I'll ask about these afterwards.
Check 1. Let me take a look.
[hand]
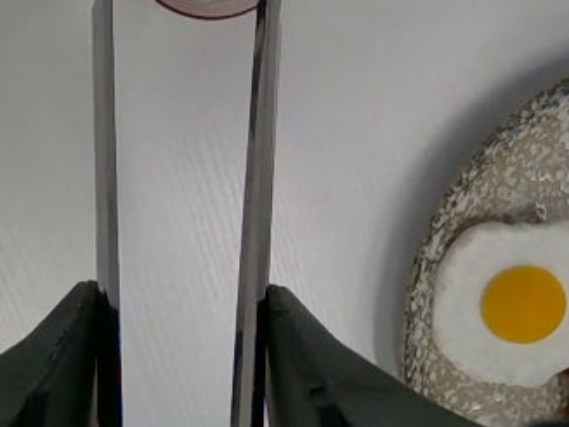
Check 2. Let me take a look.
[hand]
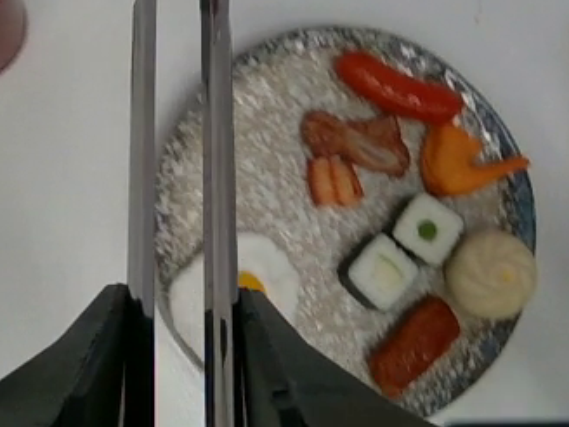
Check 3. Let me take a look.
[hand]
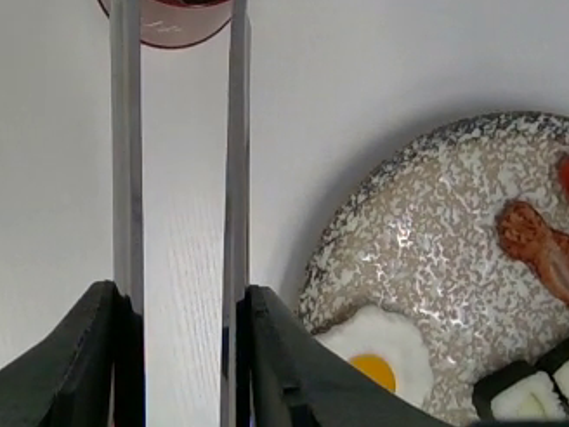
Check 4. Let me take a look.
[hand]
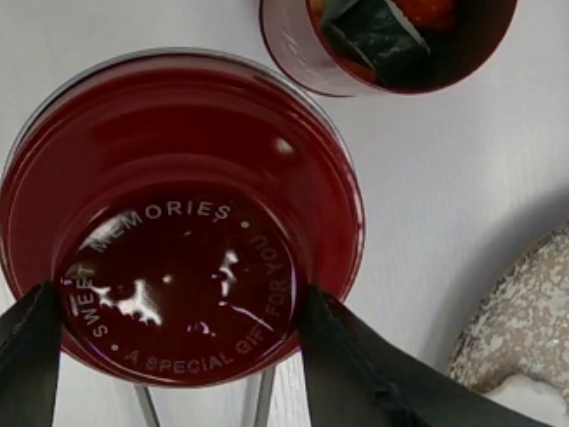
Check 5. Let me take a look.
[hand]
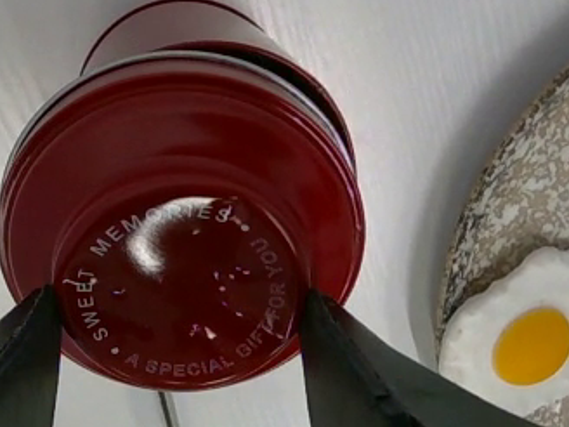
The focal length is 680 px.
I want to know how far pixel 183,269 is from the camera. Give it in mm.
Approximately 135 millimetres.
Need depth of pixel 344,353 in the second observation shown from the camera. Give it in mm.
Approximately 466 millimetres.
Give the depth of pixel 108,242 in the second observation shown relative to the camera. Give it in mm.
Approximately 433 millimetres.
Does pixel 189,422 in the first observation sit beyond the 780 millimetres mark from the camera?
No.
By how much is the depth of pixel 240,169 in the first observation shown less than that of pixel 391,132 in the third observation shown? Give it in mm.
80 millimetres.
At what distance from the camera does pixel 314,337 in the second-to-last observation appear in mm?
Approximately 134 millimetres.
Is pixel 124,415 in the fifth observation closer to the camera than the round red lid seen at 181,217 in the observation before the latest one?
No.
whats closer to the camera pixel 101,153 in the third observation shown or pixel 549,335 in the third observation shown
Pixel 101,153 in the third observation shown.
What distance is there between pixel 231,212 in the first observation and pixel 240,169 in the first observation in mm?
Approximately 21 millimetres.
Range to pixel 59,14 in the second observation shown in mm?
Approximately 437 millimetres.
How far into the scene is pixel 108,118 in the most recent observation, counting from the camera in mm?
Approximately 132 millimetres.
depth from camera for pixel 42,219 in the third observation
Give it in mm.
Approximately 360 millimetres.
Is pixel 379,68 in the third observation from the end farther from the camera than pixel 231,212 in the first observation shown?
Yes.
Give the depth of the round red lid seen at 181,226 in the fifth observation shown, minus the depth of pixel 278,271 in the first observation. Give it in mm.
-209 millimetres.
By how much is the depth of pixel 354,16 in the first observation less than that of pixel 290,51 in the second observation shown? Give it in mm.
137 millimetres.
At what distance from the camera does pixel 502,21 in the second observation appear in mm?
Approximately 532 millimetres.
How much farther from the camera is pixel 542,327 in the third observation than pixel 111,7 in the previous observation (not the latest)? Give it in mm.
101 millimetres.
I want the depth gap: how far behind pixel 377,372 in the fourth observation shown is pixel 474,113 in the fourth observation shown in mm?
Approximately 278 millimetres.
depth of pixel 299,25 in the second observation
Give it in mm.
Approximately 485 millimetres.
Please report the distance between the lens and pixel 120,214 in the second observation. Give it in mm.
Approximately 437 millimetres.
